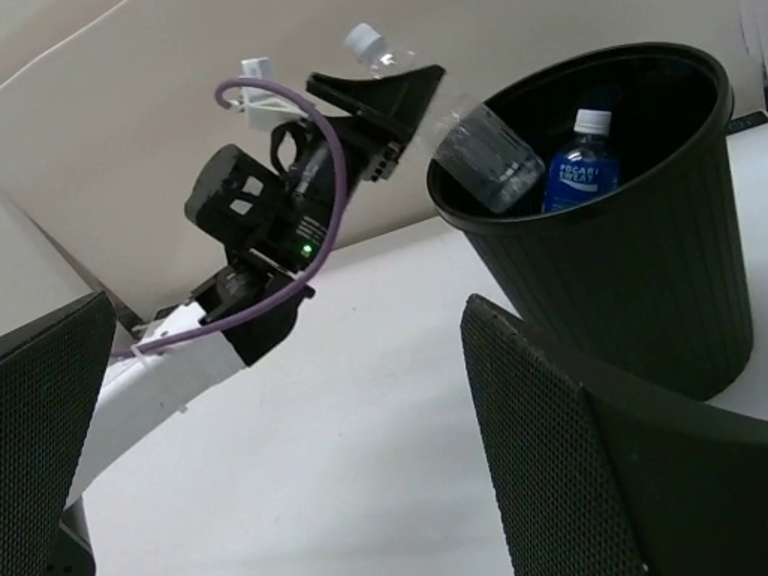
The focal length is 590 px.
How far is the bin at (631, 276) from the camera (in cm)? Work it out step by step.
True size: about 19.9 cm
Edge pixels: (469, 238), (735, 216)
Size in pixels = sqrt((735 - 469)^2 + (238 - 216)^2) = 267 px
Distance = focal length * true size / size in pixels = 590 * 19.9 / 267 = 44.0 cm
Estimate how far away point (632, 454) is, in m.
0.068
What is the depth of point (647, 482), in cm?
6.5
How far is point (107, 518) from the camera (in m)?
0.842
